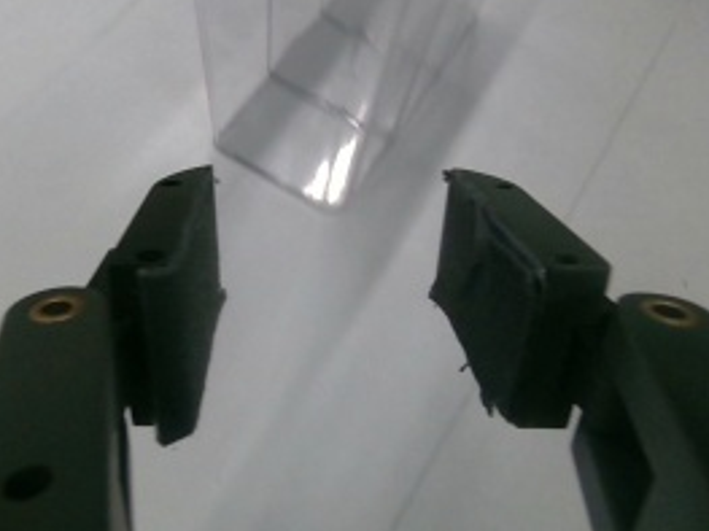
Relative to the spot at pixel x=208, y=432, the spot at pixel x=624, y=4 is further back by 10.5 centimetres.
Between the spot at pixel x=351, y=516 and the spot at pixel x=435, y=327, the one more in the foreground is the spot at pixel x=351, y=516.
The distance from the spot at pixel x=208, y=432 to the spot at pixel x=225, y=526 is 2.8 centimetres.
The camera is separated from the spot at pixel x=225, y=526 by 16.8 centimetres.
